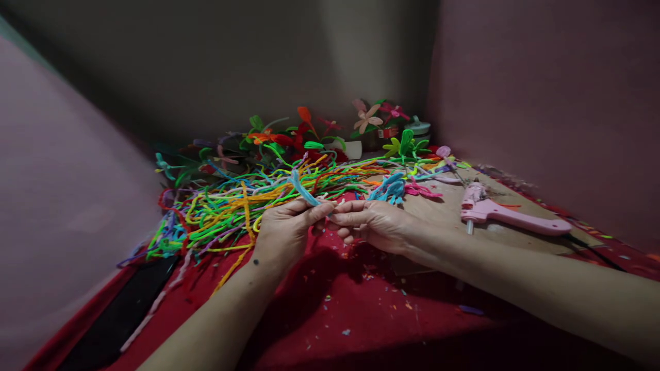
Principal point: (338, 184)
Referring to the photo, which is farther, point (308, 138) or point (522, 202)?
point (308, 138)

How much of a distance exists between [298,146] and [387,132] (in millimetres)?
245

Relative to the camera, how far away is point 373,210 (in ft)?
0.656

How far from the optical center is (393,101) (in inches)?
19.08

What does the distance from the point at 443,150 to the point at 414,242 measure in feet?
1.159

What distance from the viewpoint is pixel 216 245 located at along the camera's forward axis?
0.317 metres

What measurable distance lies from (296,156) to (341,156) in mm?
142

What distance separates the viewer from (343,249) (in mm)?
261

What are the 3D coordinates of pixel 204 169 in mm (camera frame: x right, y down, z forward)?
(-376, -57, 459)

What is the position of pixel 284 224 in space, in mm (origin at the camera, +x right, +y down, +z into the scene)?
(-58, 57, 175)

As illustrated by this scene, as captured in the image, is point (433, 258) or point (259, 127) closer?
point (433, 258)

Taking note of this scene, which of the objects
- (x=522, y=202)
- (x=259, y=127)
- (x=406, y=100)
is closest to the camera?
(x=522, y=202)

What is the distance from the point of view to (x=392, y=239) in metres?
0.181

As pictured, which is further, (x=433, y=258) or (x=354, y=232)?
(x=354, y=232)

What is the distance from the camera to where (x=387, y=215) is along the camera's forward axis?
0.608 ft

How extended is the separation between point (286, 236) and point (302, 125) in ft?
1.332

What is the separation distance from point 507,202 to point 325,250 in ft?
1.049

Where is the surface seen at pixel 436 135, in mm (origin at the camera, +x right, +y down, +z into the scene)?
(262, -177, 436)

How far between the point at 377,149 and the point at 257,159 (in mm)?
382

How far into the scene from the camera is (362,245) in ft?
0.858

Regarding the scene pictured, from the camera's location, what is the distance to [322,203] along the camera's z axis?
20.2 centimetres

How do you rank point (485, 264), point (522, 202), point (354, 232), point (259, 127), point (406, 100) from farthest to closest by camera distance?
1. point (406, 100)
2. point (259, 127)
3. point (522, 202)
4. point (354, 232)
5. point (485, 264)

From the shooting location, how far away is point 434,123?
1.416ft
